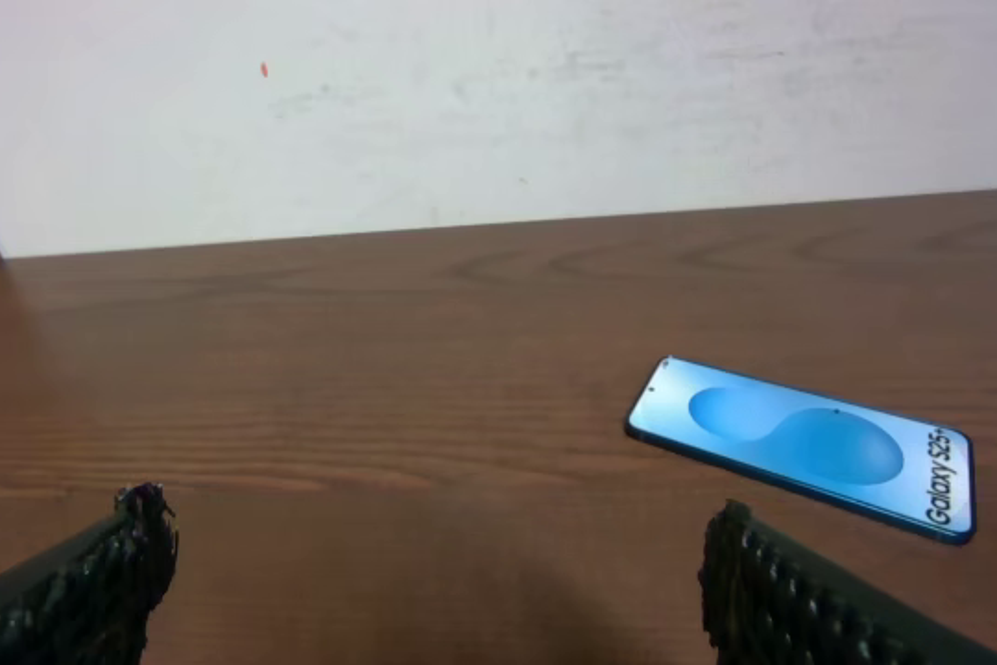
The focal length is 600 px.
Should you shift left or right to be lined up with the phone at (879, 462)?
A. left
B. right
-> B. right
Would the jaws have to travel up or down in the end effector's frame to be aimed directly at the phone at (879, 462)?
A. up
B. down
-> B. down
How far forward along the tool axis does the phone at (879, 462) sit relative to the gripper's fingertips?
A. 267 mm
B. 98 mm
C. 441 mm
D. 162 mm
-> D. 162 mm
